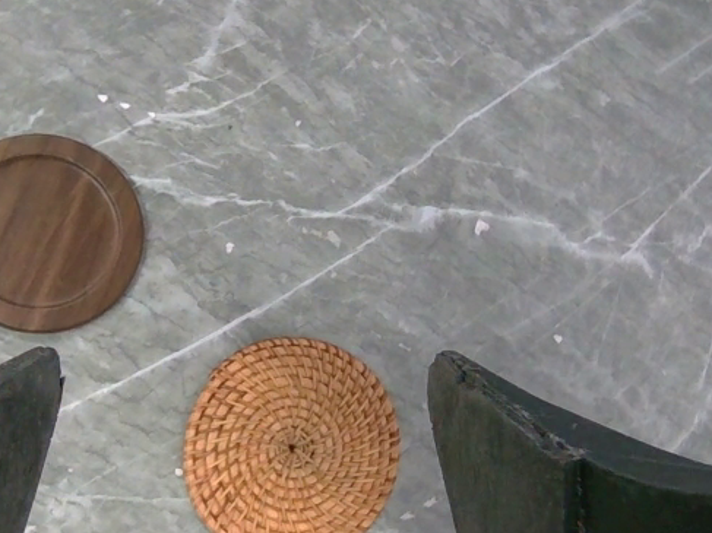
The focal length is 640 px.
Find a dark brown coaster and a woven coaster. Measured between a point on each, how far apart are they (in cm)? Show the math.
Dark brown coaster: at (38, 218), depth ≈ 28.3 cm
Woven coaster: at (293, 425), depth ≈ 30.3 cm
Gap in the image plane ≈ 15.0 cm
Depth gap = 30.3 - 28.3 = 2.0 cm
Distance = √(gap in the image plane² + depth gap²) = √(15.0² + 2.0²) = 15.1 cm
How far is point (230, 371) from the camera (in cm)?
29.8
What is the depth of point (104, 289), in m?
0.286
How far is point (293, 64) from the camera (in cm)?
33.0
